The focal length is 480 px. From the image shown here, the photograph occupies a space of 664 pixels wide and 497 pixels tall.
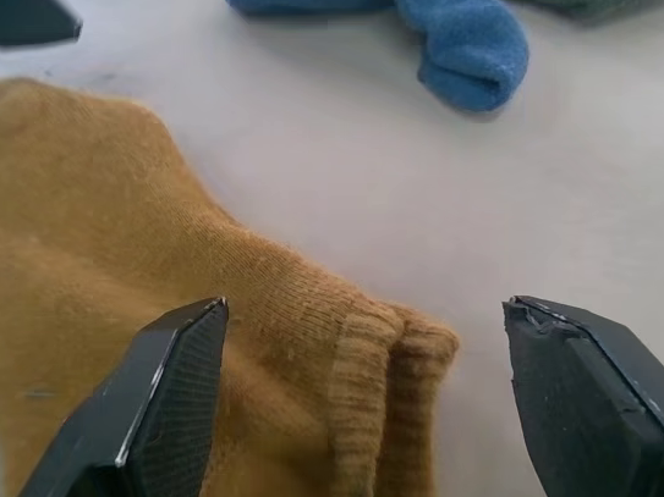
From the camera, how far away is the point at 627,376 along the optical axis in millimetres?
66

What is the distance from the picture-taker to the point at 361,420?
0.313 ft

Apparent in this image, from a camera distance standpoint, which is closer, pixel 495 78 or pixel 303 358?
pixel 303 358

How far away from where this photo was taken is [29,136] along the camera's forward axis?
0.491 ft

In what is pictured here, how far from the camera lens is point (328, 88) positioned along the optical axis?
0.653 feet

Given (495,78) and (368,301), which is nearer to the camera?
(368,301)

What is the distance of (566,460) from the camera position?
0.072 metres

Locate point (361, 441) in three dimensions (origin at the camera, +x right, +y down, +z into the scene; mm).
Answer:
(6, 38, 94)

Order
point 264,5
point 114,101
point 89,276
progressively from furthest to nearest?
point 264,5, point 114,101, point 89,276

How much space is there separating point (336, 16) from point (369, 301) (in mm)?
172

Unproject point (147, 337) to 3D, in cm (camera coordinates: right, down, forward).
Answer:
(-2.9, 1.4, 7.5)

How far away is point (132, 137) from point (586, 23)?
0.214 metres

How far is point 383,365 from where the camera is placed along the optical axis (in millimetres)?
101

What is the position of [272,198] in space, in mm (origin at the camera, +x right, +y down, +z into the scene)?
(-20, -16, 161)

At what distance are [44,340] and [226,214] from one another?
0.063 metres

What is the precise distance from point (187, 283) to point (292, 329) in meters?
0.033

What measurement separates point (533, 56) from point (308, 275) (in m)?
0.165

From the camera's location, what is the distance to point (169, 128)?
181 millimetres

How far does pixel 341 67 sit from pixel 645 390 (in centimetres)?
17.7

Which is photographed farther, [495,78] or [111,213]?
[495,78]

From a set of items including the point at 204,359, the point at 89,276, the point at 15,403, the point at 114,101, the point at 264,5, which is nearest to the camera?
the point at 204,359

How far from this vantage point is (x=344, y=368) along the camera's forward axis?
10.1cm

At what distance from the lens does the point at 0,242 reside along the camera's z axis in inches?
5.20
